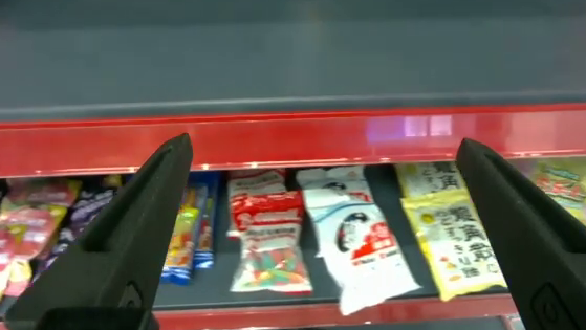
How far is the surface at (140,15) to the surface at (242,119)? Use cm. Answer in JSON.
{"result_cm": 18.6}
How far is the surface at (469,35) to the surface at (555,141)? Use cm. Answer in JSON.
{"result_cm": 11.2}
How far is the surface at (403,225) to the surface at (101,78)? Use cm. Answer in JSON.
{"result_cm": 50.9}
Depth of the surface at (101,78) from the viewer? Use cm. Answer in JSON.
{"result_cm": 26.1}
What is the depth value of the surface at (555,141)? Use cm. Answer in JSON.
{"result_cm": 24.0}
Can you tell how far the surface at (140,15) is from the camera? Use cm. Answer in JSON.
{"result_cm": 32.9}
